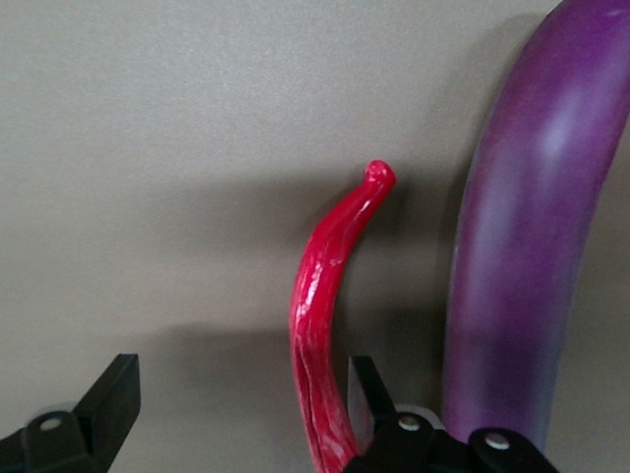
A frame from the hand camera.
Judging by the photo, are the gripper fingertips left of the glossy long purple eggplant at pixel x=551, y=138 or right of it? left
The glossy long purple eggplant at pixel x=551, y=138 is fixed in place; which horizontal direction should the thin red chili pepper at pixel x=331, y=439 be shifted to reach it? right
In this photo, would you say the glossy long purple eggplant at pixel x=551, y=138 is down or up from the thin red chili pepper at pixel x=331, y=439? up
